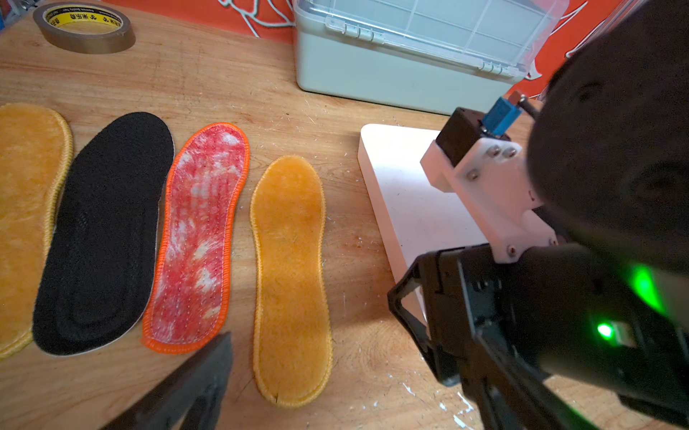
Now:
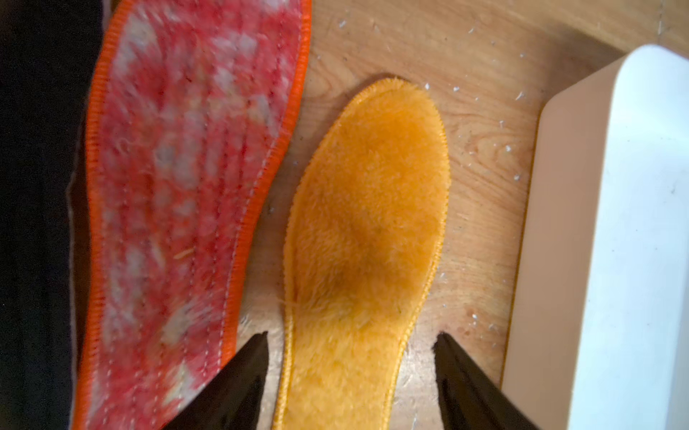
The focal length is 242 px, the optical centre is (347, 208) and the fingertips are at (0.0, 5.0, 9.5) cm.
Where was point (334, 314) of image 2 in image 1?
[279, 236]
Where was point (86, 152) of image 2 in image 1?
[166, 190]
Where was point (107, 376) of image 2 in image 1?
[167, 275]
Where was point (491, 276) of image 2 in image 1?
[361, 219]
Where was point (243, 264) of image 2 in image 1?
[230, 222]
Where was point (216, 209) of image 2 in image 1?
[217, 204]
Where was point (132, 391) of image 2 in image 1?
[179, 282]
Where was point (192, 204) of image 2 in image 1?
[206, 203]
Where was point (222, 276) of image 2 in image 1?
[221, 228]
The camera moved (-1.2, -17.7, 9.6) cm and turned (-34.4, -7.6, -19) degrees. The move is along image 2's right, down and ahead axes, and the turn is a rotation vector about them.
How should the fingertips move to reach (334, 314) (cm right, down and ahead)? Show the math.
In image 1: (279, 236)
Lens distortion: small
With the camera's turn undone = (279, 236) rotated by (34.4, 7.6, 19) degrees = (326, 62)
Disparity in y = 62 - 314 = -252 px
Pixels from centre = 62 - 208 = -146 px
Depth = (focal length * move down - pixels from centre * move ahead) / disparity = (242 * (-17.7) - (-146) * 9.6) / (-252) = (-4283.4 - (-1401.6)) / (-252) = -2881.8 / (-252) = 11.4 cm
Right of the camera ~ -0.6 cm
Down from the camera ~ 4.7 cm
Offset = (right, down, depth) - fingertips = (-0.6, 4.7, 11.4) - (0.0, 5.0, 9.5) = (-0.6, -0.3, 1.9) cm
Between the fingers? no
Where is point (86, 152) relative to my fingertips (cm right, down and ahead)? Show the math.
In image 1: (166, 190)
Lens distortion: small
With the camera's turn undone = (166, 190) rotated by (34.4, 7.6, 19) degrees = (206, -49)
Disparity in y = -49 - 152 = -201 px
Pixels from centre = -49 - 208 = -257 px
Depth = (focal length * move down - pixels from centre * move ahead) / disparity = (242 * (-17.7) - (-257) * 9.6) / (-201) = (-4283.4 - (-2467.2)) / (-201) = -1816.2 / (-201) = 9.0 cm
Right of the camera ~ -9.8 cm
Down from the camera ~ -1.9 cm
Offset = (right, down, depth) - fingertips = (-9.8, -1.9, 9.0) - (0.0, 5.0, 9.5) = (-9.8, -6.9, -0.5) cm
Between the fingers? no
